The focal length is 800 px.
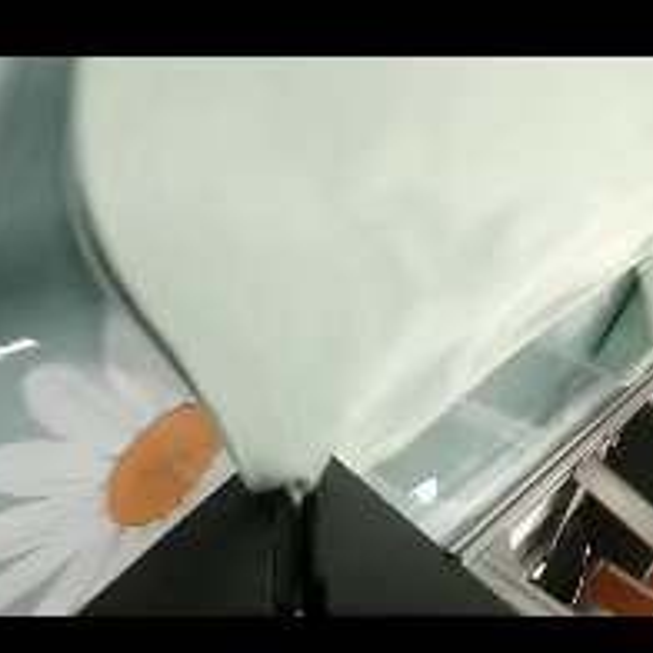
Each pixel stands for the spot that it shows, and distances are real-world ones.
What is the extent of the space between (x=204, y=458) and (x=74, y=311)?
72 millimetres

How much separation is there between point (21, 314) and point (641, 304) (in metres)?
0.442

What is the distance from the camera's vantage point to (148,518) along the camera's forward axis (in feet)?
0.675

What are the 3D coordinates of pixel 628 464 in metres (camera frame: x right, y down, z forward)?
(0.246, 0.113, 0.655)

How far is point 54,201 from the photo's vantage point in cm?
14.0

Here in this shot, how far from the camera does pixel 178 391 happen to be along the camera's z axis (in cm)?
19.1

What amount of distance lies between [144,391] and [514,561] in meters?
0.390

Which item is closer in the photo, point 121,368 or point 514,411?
point 121,368

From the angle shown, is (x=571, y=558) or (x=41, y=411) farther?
(x=571, y=558)

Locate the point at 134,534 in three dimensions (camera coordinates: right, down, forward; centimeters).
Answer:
(-5.0, 5.4, 20.4)

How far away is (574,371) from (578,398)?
0.049 meters

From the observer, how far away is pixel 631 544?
2.143ft

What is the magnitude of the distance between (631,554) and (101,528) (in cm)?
57.2

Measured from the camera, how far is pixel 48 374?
0.514 ft

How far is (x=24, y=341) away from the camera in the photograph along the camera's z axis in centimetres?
14.9

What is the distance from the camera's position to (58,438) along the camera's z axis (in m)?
0.167

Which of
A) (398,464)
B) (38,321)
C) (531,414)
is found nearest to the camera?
(38,321)

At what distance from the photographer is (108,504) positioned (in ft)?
0.624

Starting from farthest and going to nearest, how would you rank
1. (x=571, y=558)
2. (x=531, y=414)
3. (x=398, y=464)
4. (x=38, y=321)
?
1. (x=571, y=558)
2. (x=531, y=414)
3. (x=398, y=464)
4. (x=38, y=321)

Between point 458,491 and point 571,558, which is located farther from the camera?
point 571,558

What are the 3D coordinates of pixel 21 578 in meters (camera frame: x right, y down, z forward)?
(-0.069, 0.057, 0.179)

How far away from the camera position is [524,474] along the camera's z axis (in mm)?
533
